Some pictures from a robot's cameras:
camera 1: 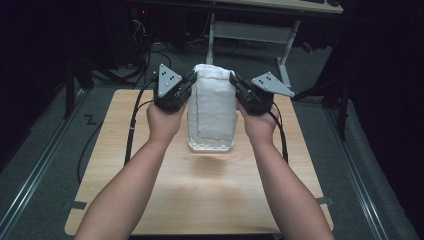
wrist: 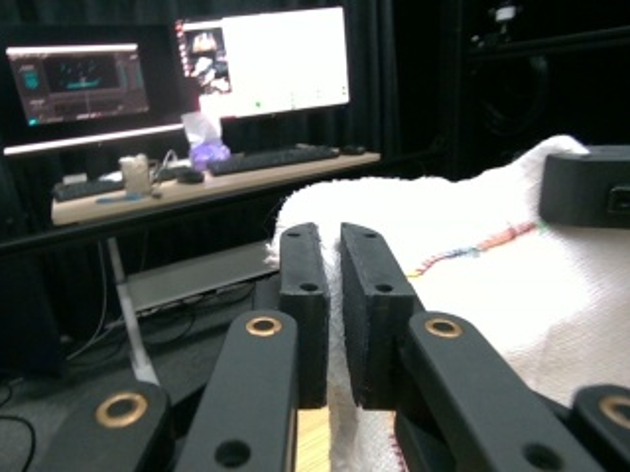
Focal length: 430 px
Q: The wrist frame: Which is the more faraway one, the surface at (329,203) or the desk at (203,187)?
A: The desk at (203,187).
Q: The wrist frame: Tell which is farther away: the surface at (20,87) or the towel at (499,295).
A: The surface at (20,87).
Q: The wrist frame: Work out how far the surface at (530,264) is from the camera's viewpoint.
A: 13.4cm.
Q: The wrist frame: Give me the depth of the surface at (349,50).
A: 168.2cm.
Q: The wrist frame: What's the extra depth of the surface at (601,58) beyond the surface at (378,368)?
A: 107.5cm.
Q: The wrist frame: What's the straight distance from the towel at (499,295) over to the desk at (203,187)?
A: 112.5cm.
